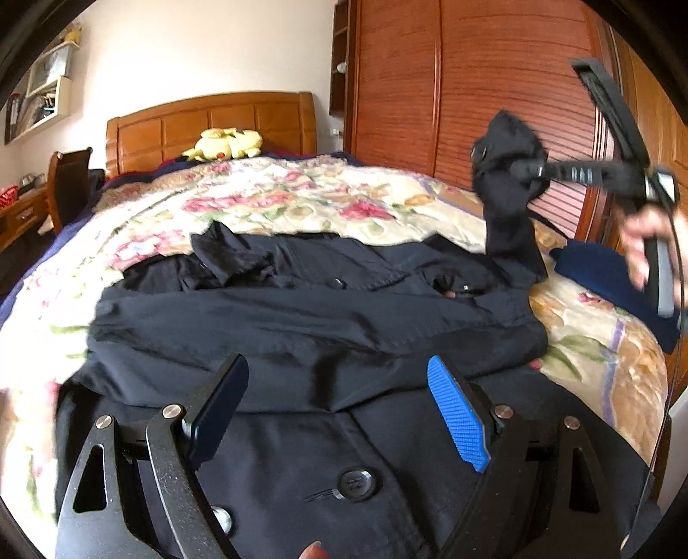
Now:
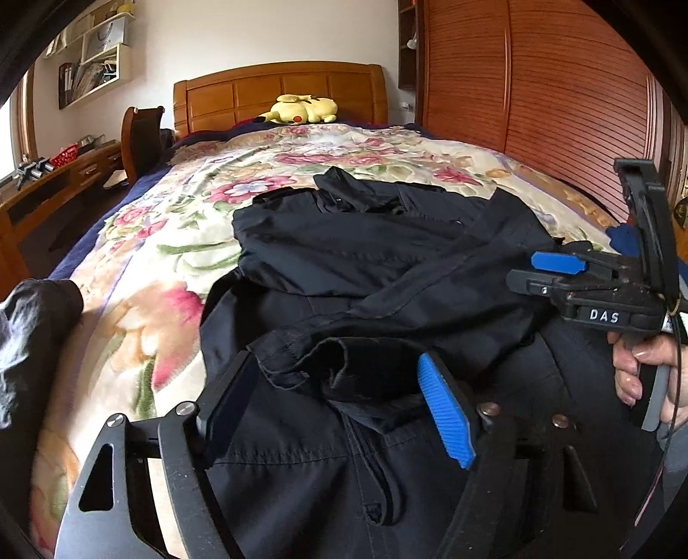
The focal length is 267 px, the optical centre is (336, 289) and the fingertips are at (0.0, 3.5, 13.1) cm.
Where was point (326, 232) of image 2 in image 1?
[165, 320]
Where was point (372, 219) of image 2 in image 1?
[213, 298]
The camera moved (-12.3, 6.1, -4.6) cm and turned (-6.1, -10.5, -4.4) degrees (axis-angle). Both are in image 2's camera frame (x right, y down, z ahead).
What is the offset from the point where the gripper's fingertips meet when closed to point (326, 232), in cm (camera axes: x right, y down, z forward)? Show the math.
Match in image 1: (165, 320)
Lens distortion: too large to triangulate
Depth by eye ≈ 30.6 cm
Right of the camera = (x - centre x) × depth / focal length = (326 - 336) × 30.6 / 267 = -1.1 cm
Down from the camera = (y - centre y) × depth / focal length = (232 - 289) × 30.6 / 267 = -6.5 cm
Offset = (right, down, depth) - fingertips = (-1.1, -6.5, 30.6) - (0.0, 3.5, 13.1) = (-1.1, -10.0, 17.5) cm
Between the fingers? no
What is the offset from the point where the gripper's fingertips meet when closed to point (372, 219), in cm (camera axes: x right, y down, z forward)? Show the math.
Match in image 1: (213, 298)
Lens distortion: too large to triangulate
Depth by eye ≈ 32.1 cm
Right of the camera ≈ 4.4 cm
Down from the camera ≈ -8.7 cm
Offset = (right, down, depth) - fingertips = (4.4, -8.7, 32.1) - (0.0, 3.5, 13.1) = (4.4, -12.2, 19.0) cm
Between the fingers? no
